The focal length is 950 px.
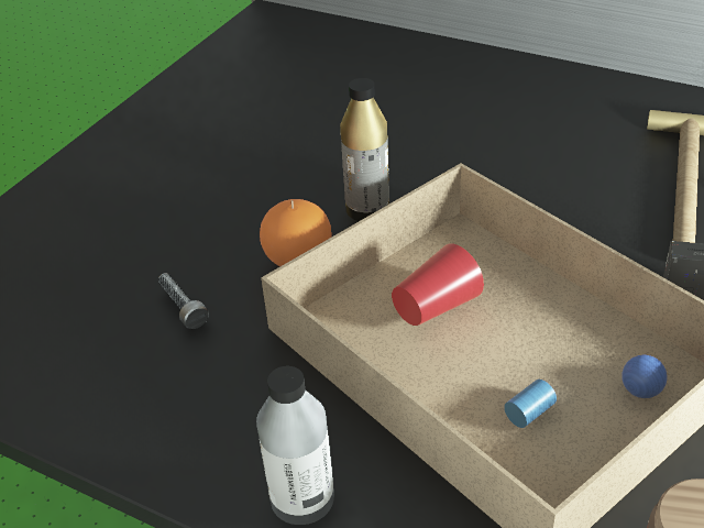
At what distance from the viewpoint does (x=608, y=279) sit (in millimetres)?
1035

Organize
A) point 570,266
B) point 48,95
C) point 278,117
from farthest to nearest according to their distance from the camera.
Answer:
point 48,95 → point 278,117 → point 570,266

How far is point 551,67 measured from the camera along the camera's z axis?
4.780 feet

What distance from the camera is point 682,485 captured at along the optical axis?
2.359 ft

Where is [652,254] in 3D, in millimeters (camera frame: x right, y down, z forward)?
(353, -11, 1117)

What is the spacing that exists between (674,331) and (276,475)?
451 millimetres

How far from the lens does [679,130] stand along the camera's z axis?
4.245ft

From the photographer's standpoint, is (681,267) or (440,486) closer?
(440,486)

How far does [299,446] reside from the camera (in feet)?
2.591

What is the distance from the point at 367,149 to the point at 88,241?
0.371 metres

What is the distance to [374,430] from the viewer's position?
939 mm

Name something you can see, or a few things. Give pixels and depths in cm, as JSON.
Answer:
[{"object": "cup", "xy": [438, 285], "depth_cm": 100.9}, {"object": "cylinder", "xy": [530, 403], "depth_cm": 91.6}, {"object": "bottle", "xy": [364, 152], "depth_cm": 112.3}, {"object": "hammer", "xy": [685, 166], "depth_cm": 120.4}]

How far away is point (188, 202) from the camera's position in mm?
1241

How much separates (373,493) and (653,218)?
52.5 centimetres

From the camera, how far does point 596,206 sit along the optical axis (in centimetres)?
119.2

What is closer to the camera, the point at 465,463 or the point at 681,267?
the point at 465,463

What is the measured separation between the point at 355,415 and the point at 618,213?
0.449 meters

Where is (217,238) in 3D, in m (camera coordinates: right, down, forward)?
(-0.167, -0.032, 1.182)
